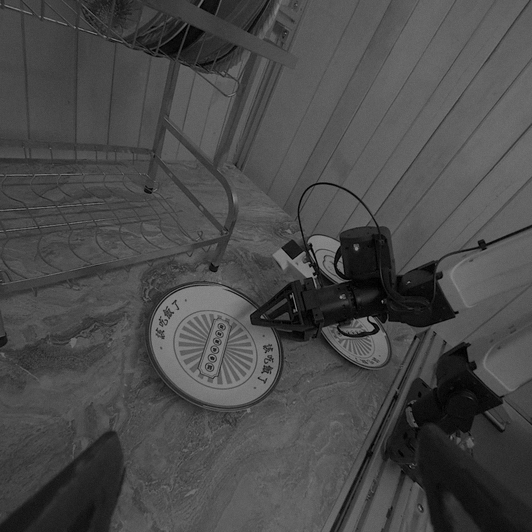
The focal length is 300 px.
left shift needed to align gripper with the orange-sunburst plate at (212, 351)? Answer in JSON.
{"answer": true}
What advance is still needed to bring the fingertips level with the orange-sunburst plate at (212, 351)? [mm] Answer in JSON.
{"answer_mm": 273}
